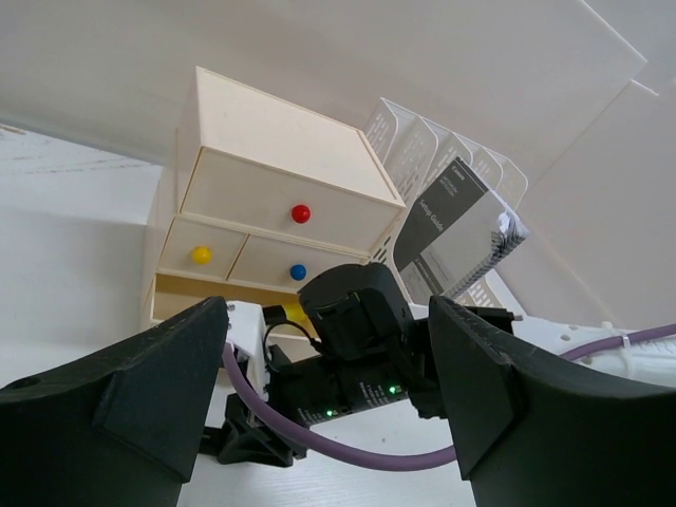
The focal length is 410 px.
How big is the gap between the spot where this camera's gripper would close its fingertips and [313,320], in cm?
15.9

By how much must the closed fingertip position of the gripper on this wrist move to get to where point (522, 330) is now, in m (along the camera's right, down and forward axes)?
(0.144, 0.038, 0.164)

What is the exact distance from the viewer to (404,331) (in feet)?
0.971

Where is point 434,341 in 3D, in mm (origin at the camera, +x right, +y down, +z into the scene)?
(32, 28, 140)

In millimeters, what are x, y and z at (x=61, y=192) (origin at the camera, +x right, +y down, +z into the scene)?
(-371, -89, 543)

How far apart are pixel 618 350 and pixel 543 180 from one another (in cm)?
82.8

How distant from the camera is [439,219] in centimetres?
68.1

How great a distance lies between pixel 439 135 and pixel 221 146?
0.463 metres

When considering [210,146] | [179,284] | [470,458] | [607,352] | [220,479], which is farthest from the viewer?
[179,284]

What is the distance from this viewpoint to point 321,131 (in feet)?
1.629

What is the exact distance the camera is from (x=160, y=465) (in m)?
0.095

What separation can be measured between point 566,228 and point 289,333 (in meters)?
0.726

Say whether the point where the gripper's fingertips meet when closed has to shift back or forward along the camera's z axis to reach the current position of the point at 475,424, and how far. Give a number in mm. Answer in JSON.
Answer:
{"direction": "back", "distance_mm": 51}

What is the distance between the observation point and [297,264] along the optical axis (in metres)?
0.480

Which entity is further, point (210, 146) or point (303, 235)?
point (303, 235)

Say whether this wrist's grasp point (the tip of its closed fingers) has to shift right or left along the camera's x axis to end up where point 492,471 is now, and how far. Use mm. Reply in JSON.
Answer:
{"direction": "right", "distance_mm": 38}

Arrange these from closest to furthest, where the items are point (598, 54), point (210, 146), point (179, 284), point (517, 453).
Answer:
point (517, 453), point (210, 146), point (179, 284), point (598, 54)

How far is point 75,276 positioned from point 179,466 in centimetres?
44.9

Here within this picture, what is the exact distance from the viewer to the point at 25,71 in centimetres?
56.6

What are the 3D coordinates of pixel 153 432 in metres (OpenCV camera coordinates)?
(-0.042, 0.039, 0.092)

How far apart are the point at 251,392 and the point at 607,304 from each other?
840 millimetres

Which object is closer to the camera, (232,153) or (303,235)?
(232,153)

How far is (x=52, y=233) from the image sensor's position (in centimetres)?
49.1

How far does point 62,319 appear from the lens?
16.79 inches

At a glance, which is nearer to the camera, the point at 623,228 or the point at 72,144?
the point at 72,144

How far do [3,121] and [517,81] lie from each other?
2.863 feet

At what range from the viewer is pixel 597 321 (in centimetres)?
86.8
